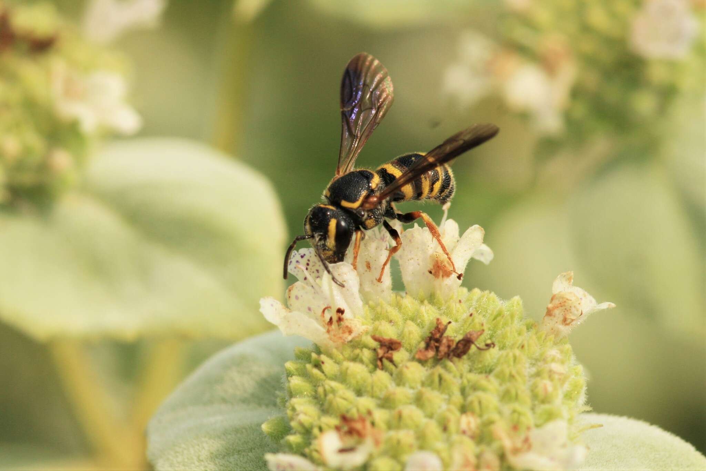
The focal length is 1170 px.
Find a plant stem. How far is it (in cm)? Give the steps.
Pixel: (232, 85)
Endpoints: (227, 151), (238, 22)
Apparent span = sqrt((238 - 227)**2 + (151 - 22)**2) = 129 px
Actual span ~ 1.0 cm
Depth = focal length * actual span / apparent span = 1170 * 1.0 / 129 = 9.1 cm
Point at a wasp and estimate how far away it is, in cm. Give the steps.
Pixel: (383, 182)
Endpoints: (339, 284), (392, 82)
Apparent span = sqrt((392 - 339)**2 + (284 - 82)**2) = 209 px
Actual span ~ 1.1 cm
Depth = focal length * actual span / apparent span = 1170 * 1.1 / 209 = 6.2 cm
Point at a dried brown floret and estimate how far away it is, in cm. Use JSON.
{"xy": [449, 344], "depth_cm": 5.1}
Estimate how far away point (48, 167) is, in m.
0.08
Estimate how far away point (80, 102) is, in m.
0.07
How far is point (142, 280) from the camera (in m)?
0.07
